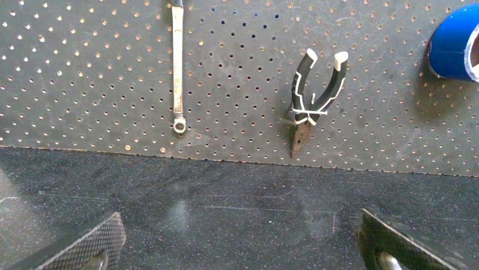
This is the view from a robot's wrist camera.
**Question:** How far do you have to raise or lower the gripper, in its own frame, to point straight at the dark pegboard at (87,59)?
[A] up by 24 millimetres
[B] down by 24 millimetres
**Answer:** A

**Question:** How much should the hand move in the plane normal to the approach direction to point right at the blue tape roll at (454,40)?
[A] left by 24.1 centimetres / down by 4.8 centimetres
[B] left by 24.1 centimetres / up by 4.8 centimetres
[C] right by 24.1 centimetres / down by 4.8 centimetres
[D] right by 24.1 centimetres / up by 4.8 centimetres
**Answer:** D

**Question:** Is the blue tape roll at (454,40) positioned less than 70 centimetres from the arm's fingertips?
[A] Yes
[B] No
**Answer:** A

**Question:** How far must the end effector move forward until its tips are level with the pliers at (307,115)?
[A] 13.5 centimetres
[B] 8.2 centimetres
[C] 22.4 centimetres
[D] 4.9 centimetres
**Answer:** C

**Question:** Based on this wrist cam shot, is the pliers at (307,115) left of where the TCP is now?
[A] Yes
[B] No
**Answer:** B

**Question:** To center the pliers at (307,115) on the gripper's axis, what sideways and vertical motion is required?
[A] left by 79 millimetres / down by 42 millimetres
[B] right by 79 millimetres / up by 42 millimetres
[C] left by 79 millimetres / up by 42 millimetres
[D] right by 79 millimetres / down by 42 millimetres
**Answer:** D

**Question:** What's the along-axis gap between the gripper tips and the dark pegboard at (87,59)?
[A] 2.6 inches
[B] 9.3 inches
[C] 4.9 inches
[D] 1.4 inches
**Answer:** B

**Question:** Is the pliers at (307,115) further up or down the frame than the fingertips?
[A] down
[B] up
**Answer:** B

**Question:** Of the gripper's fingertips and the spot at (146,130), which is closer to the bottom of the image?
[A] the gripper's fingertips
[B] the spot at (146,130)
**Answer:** A

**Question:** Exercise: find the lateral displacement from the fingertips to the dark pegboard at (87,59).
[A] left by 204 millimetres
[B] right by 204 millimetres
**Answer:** A

